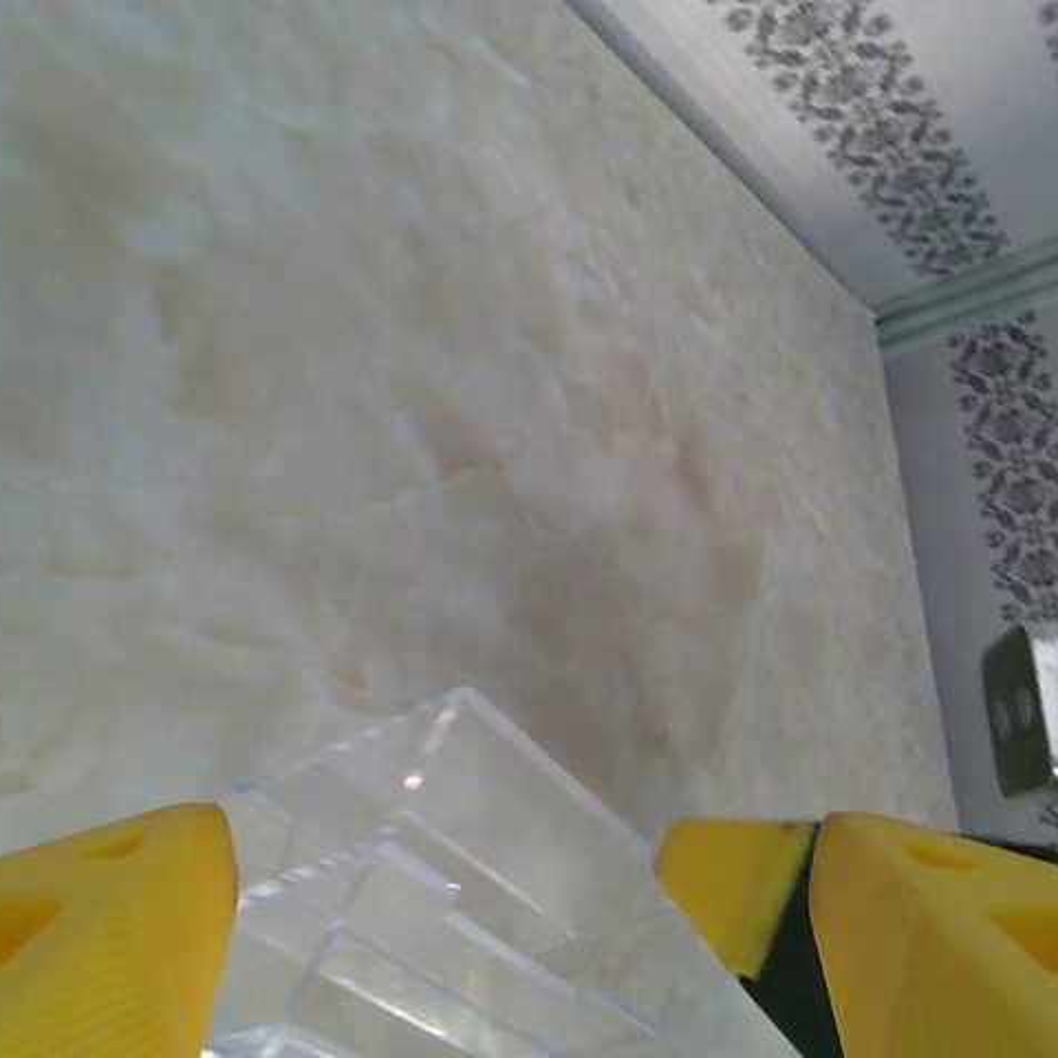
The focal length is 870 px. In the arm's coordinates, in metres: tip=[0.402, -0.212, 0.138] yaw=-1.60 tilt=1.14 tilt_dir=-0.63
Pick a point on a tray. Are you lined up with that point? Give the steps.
Tray: at (466, 882)
Spot straight below the gripper: (32, 860)
Error right in the image ~ 0.119 m
Error up in the image ~ -0.003 m
Image right, in the arm's axes = (cos(yaw), sin(yaw)) = (cos(-1.60), sin(-1.60)) = (-0.029, -1.000)
Image up, in the arm's axes = (-sin(yaw), cos(yaw)) = (1.000, -0.029)
Move = error right * image right + error up * image up = 0.119 * (-0.029, -1.000) + (-0.003) * (1.000, -0.029) = (-0.006, -0.119) m
New position = tip + move = (0.402, -0.212) + (-0.006, -0.119) = (0.396, -0.331) m
Length of the move = sqrt((-0.006)**2 + (-0.119)**2) = 0.119 m
Lined up (within 0.02 m)? 0.119 >= 0.02, so no
